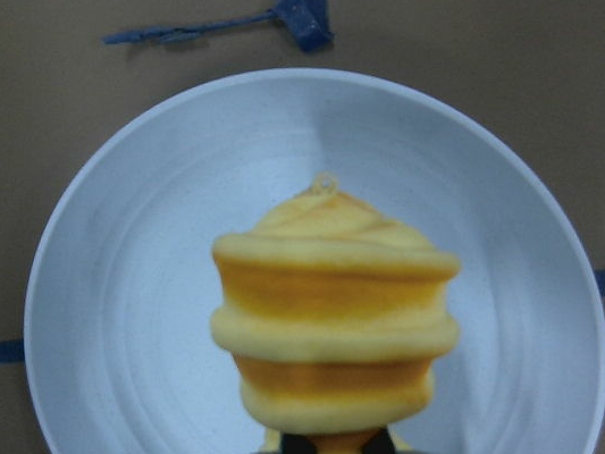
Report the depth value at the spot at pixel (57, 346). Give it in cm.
19.8 cm

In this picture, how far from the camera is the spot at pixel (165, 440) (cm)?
21.4 cm

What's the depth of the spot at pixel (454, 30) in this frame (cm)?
18.2 cm

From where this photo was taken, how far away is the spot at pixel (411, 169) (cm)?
18.4 cm

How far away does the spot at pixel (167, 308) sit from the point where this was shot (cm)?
20.9 cm

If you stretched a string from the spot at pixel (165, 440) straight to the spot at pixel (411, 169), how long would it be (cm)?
14.7 cm

